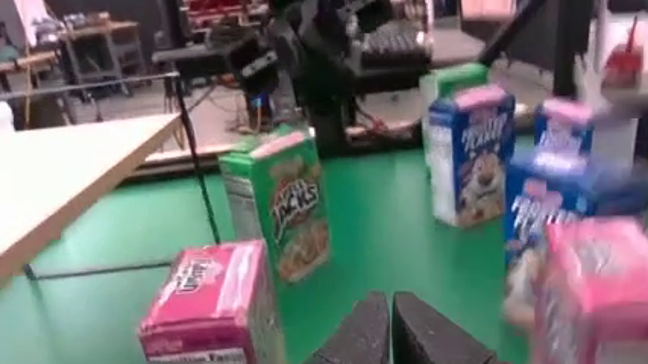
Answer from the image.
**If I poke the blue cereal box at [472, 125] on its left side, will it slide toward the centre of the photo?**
No.

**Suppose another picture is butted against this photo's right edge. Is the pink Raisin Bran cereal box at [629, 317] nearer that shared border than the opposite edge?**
Yes.

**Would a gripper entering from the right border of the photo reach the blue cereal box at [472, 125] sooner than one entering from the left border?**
Yes.

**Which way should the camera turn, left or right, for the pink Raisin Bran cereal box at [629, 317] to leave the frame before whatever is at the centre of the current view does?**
Left.

